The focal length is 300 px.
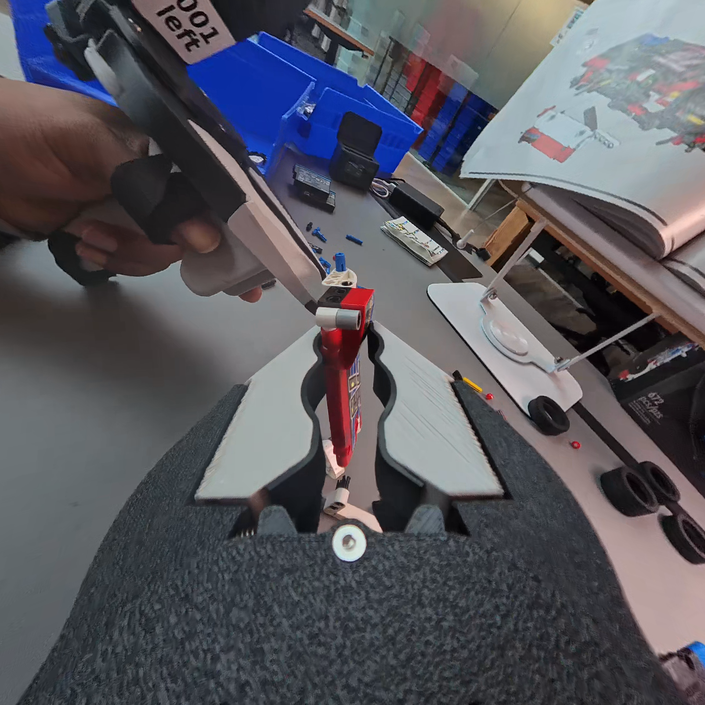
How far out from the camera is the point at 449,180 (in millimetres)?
4355

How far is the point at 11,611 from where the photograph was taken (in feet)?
0.360

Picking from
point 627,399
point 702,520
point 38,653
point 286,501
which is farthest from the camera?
point 627,399

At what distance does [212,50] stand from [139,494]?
0.718 ft

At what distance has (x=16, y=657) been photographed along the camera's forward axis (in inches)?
4.11

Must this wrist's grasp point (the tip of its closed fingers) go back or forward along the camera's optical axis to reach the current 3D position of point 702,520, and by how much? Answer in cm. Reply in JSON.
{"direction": "forward", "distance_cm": 19.3}

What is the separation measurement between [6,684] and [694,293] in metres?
0.442

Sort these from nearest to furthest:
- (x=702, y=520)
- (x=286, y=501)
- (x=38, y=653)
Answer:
(x=286, y=501) < (x=38, y=653) < (x=702, y=520)

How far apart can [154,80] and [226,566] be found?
167 millimetres

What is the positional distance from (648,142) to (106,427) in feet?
1.392

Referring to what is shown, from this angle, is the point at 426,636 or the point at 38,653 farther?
the point at 38,653

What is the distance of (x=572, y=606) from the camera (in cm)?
4.7

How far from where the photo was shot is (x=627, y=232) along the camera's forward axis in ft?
0.822

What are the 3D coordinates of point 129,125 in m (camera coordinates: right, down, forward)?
(-0.104, -0.106, 0.138)

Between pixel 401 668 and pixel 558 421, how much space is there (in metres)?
0.365

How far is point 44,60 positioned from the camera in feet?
0.847

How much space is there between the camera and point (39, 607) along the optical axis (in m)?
0.113

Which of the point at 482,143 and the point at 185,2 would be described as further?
the point at 482,143

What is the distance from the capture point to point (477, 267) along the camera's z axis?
0.556 m

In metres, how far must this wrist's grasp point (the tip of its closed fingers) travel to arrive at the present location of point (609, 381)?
0.532

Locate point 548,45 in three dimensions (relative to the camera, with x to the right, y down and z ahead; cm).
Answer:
(200.1, -314.4, 302.8)

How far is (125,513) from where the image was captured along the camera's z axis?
61 mm

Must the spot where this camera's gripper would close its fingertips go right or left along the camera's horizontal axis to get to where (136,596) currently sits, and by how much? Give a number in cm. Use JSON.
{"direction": "left", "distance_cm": 3.5}

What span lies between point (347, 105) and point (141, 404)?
55.9 centimetres

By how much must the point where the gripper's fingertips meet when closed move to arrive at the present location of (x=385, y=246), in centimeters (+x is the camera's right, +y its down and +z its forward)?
(5.0, -14.5, 29.1)

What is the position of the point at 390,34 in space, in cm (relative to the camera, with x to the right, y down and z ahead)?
(55.6, -460.9, 429.0)

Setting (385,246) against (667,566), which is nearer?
(667,566)
